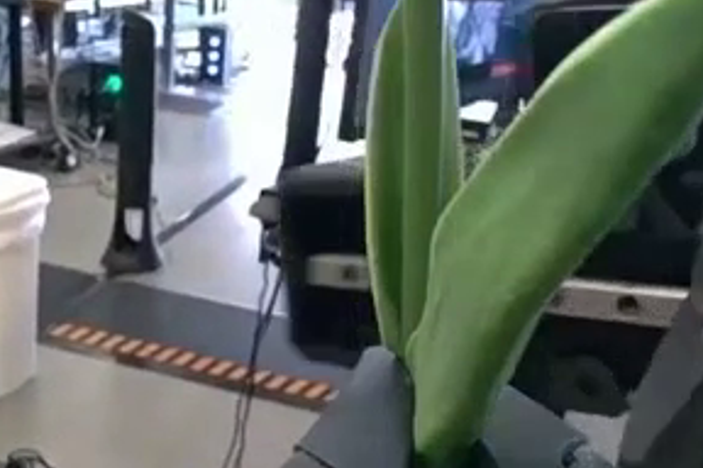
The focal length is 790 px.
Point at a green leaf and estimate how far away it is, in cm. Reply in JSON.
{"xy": [623, 98], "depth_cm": 6.9}
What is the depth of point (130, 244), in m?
3.200
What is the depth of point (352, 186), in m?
0.224
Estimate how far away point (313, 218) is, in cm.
23.4
